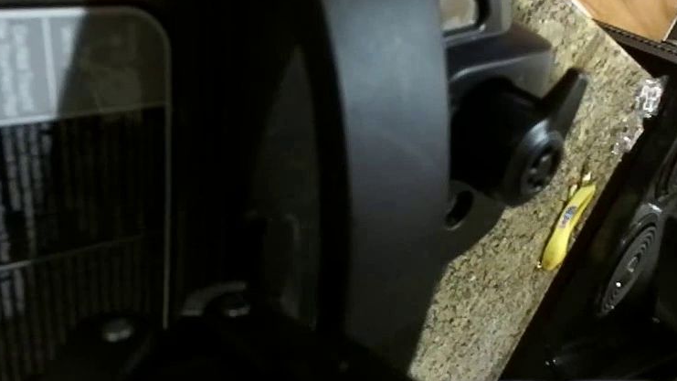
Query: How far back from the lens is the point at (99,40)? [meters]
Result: 0.12 m
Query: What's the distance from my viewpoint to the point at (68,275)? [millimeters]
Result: 142 mm
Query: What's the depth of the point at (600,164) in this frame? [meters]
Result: 1.04 m
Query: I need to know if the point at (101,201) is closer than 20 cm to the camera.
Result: Yes
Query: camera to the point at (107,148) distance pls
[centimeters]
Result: 13 cm
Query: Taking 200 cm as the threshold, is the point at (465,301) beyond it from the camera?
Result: No
